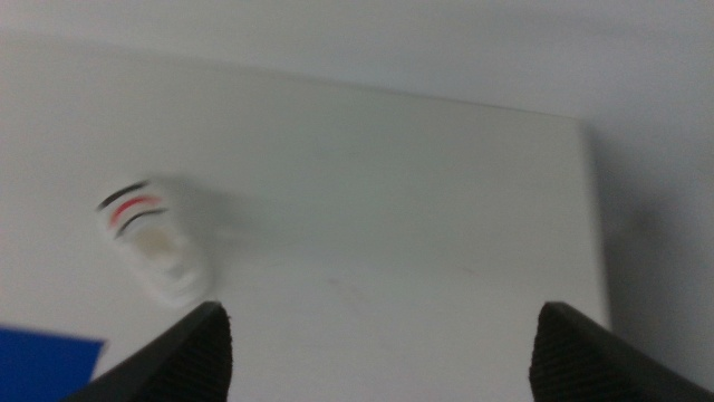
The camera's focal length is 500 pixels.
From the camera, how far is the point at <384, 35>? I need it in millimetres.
474 millimetres.

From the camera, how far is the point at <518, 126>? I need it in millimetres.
530 millimetres.

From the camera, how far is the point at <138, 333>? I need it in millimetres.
405 millimetres.

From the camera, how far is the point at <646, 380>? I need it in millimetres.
82 millimetres.

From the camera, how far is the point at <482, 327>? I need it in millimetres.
416 millimetres.

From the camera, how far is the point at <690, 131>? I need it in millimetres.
528 millimetres.

